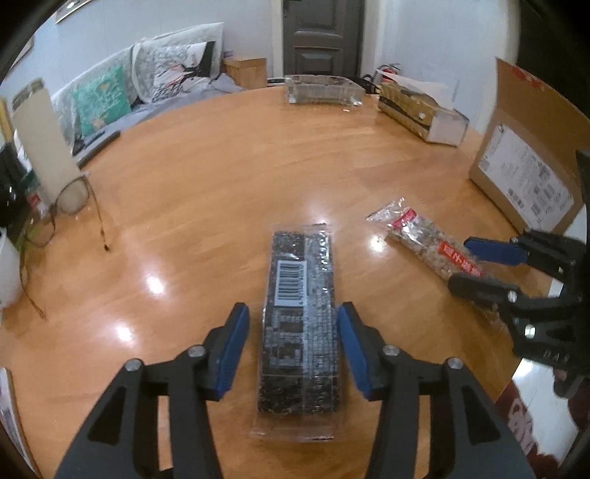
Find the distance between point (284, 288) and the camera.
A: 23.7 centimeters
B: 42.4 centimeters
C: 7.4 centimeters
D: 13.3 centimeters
D
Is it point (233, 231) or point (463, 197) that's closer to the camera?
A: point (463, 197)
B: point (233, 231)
B
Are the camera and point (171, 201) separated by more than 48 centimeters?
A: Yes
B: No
B
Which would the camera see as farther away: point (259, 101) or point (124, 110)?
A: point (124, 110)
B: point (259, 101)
A
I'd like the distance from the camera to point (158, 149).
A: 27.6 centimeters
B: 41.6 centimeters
A
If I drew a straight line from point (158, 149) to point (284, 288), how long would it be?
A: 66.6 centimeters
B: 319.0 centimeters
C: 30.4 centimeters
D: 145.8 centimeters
C
